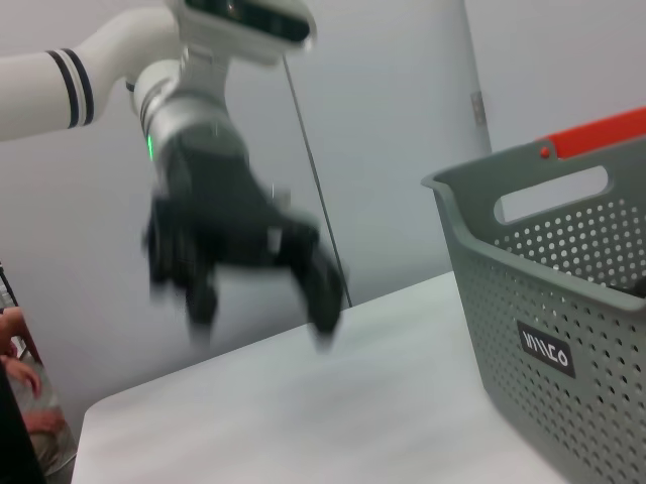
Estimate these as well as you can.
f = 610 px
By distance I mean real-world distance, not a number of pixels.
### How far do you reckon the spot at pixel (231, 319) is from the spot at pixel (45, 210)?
27.8 cm

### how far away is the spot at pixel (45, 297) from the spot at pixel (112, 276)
8.7 cm

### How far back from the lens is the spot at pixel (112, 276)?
81.3 cm

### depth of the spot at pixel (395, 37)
82.4 cm

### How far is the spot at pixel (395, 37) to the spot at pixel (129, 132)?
37.0 cm

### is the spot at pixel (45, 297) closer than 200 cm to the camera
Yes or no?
yes

